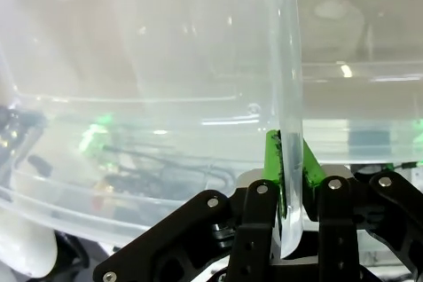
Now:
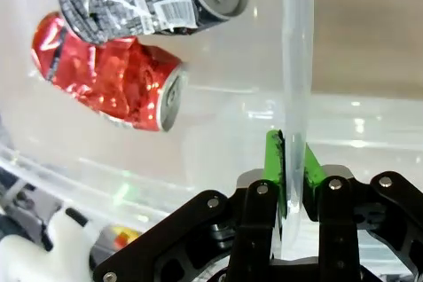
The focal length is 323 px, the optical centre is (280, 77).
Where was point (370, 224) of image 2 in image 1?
on the gripper
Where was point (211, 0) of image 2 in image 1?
out of view
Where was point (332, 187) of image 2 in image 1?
on the gripper
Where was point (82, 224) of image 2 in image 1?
[46, 174]
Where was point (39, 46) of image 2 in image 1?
out of view
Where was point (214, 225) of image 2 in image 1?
on the gripper
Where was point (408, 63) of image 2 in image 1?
out of view
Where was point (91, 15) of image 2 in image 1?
out of view
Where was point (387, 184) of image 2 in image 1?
on the gripper
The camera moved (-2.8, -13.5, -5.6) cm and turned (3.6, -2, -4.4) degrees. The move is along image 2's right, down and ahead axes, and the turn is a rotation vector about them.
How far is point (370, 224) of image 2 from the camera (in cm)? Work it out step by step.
In image 1: it moves with the camera, so can't triangulate
Estimated depth ≈ 10.2 cm
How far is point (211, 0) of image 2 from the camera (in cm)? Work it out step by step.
In image 1: out of view, so can't triangulate
Estimated depth ≈ 14.0 cm
